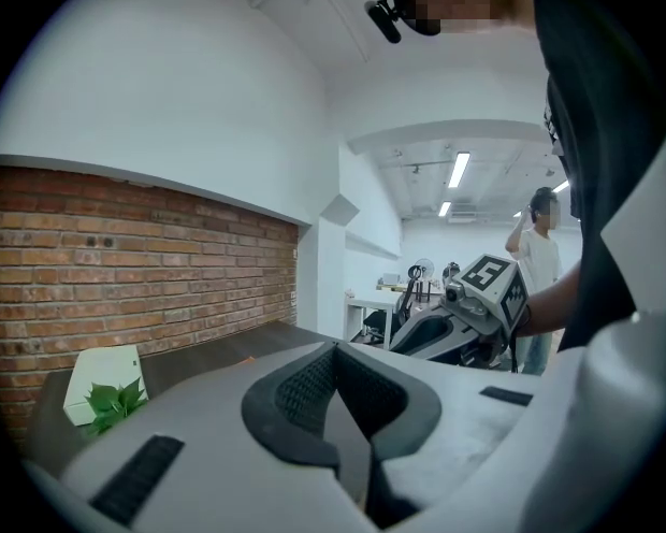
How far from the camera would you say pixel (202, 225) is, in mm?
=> 644 millimetres
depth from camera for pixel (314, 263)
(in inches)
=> 46.7 inches
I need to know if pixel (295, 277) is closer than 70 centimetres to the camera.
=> No
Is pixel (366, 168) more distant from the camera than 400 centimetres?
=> No
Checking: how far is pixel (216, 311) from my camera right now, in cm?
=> 71.3 centimetres
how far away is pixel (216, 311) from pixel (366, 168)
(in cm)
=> 272.5 centimetres
